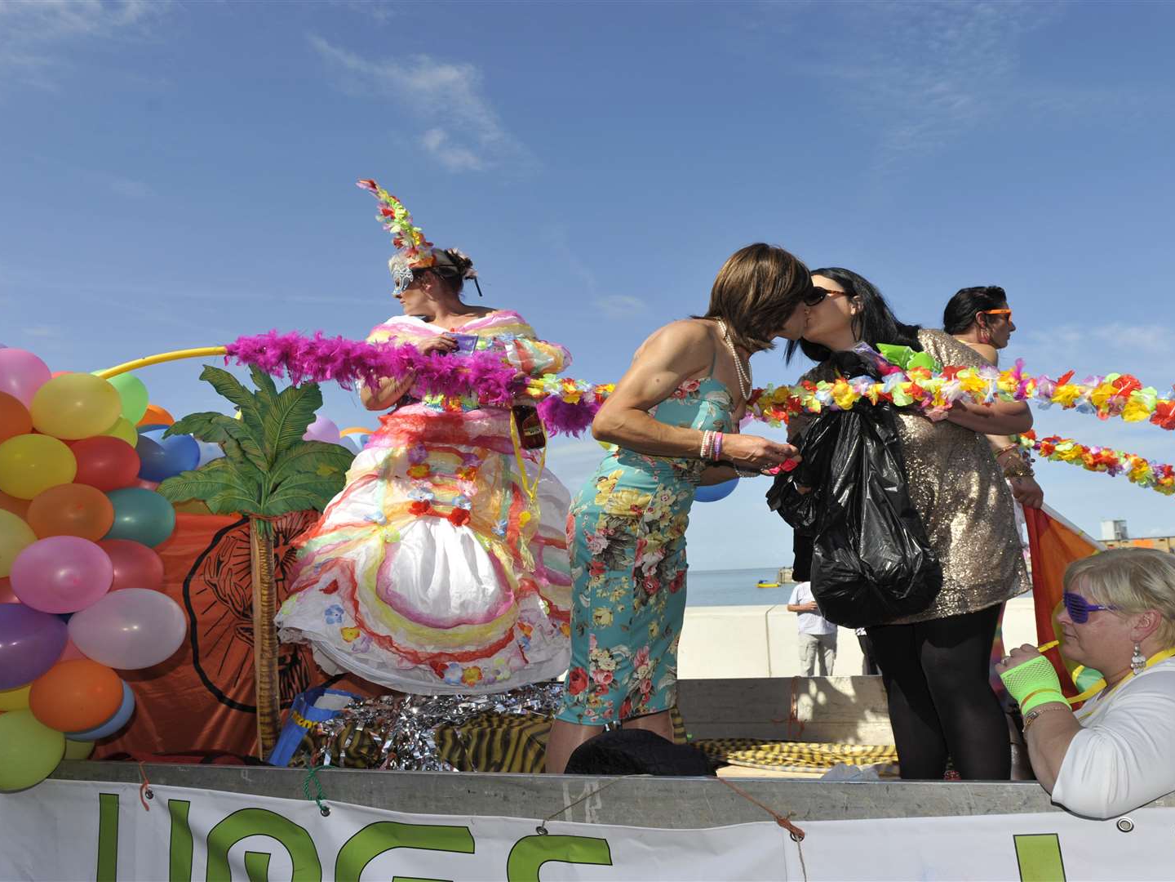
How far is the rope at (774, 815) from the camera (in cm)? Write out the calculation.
Edges: (719, 777), (807, 881)
Real span ≈ 27.6 cm
Apparent span = √((807 - 719)² + (881 - 777)²) = 136 px
Focal length ≈ 1020 px
Depth = focal length × real span / apparent span = 1020 × 27.6 / 136 = 207.0 cm
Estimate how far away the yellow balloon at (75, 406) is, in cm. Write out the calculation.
Edges: (29, 406), (122, 406)
Real span ≈ 30.4 cm
Apparent span = 122 - 29 = 93 px
Depth = focal length × real span / apparent span = 1020 × 30.4 / 93 = 333.4 cm
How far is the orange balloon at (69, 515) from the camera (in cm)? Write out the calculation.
Edges: (27, 508), (114, 514)
Real span ≈ 27.5 cm
Apparent span = √((114 - 27)² + (514 - 508)²) = 87 px
Depth = focal length × real span / apparent span = 1020 × 27.5 / 87 = 322.4 cm
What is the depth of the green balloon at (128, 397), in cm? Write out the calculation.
Edges: (120, 373), (138, 423)
Real span ≈ 19.8 cm
Apparent span = √((138 - 120)² + (423 - 373)²) = 53 px
Depth = focal length × real span / apparent span = 1020 × 19.8 / 53 = 381.1 cm
